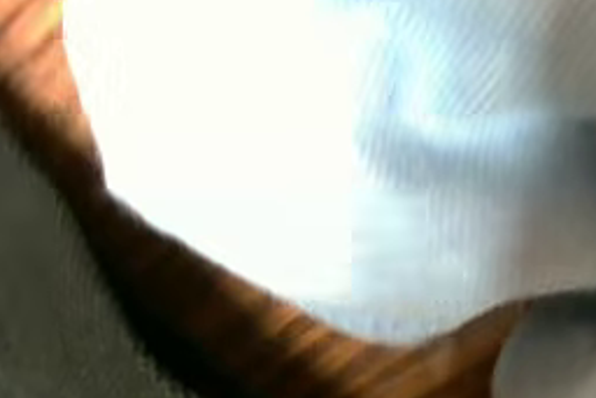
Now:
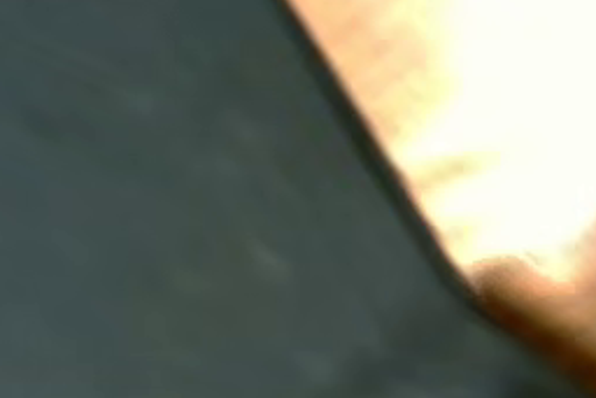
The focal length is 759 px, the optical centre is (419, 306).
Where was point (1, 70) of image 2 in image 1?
out of view
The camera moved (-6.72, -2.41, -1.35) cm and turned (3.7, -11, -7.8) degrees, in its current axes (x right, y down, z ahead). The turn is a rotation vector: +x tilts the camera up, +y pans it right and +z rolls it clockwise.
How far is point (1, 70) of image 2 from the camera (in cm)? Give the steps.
In image 1: out of view, so can't triangulate
Depth by eye ≈ 15.1 cm
